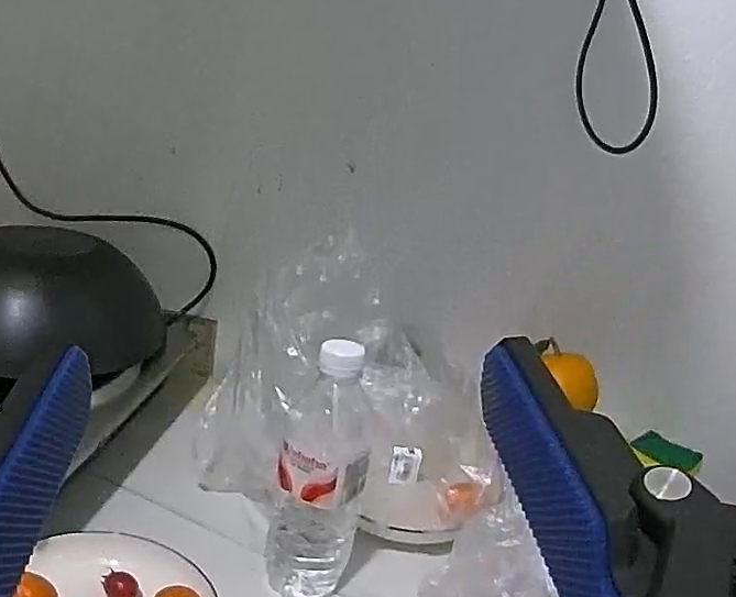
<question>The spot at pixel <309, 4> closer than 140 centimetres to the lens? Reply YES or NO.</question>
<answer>YES</answer>
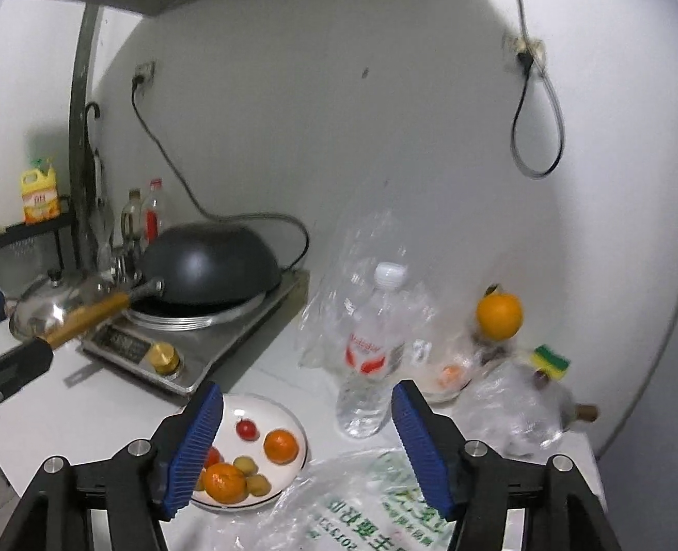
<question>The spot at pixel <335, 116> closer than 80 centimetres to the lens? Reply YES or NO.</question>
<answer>YES</answer>
